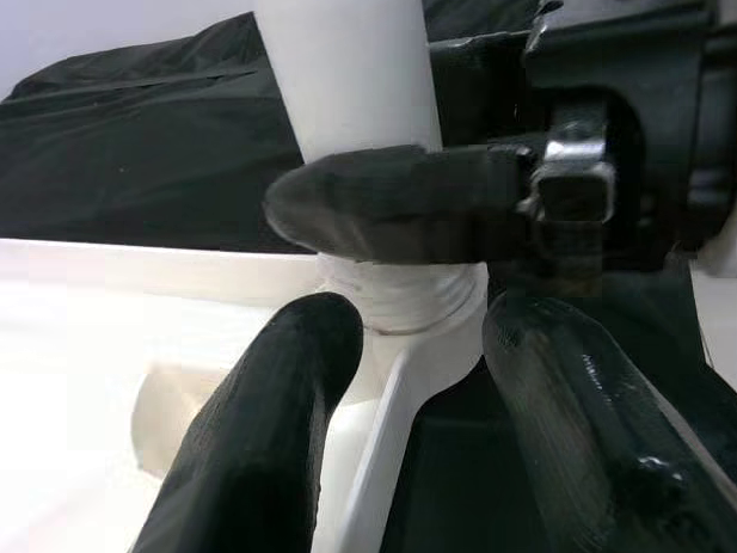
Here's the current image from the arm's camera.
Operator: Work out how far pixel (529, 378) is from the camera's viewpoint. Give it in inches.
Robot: Approximately 2.9 in
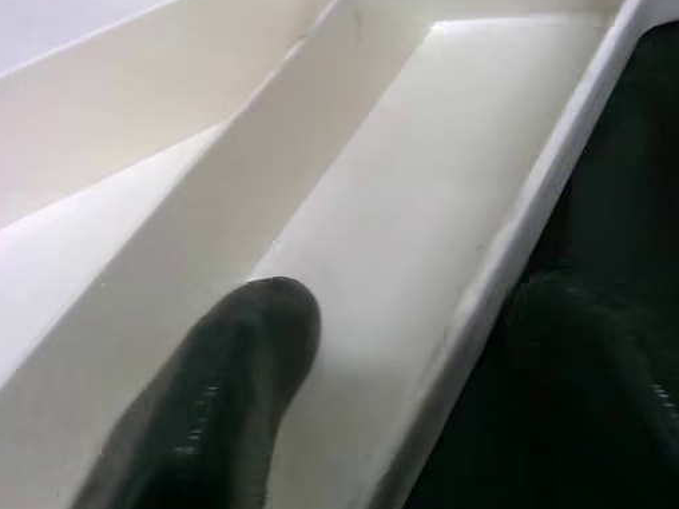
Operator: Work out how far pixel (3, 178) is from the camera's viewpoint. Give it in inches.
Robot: Approximately 6.8 in
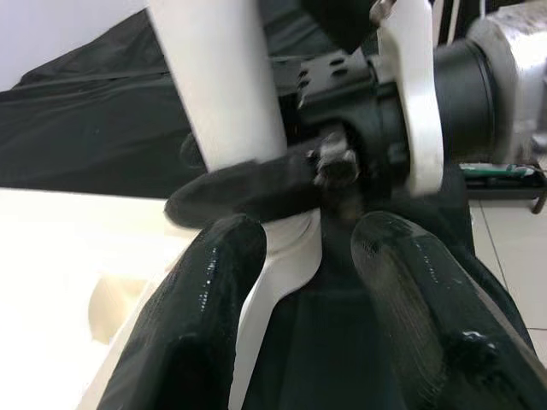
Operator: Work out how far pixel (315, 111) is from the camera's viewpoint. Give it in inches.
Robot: Approximately 4.6 in
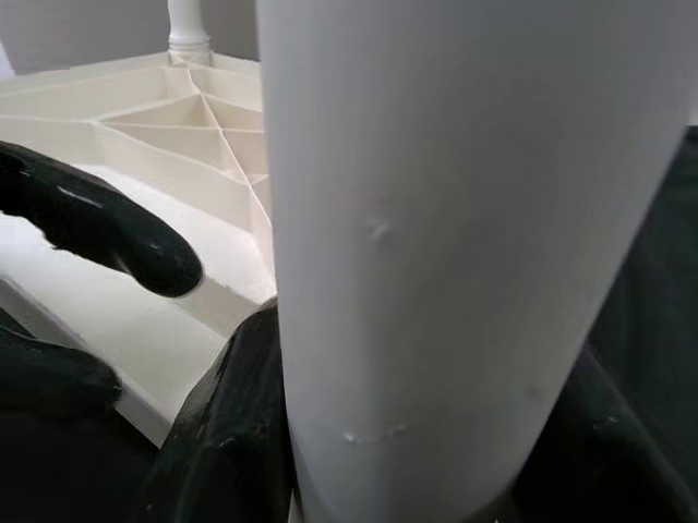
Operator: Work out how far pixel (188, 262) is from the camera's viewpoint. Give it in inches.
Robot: Approximately 5.7 in
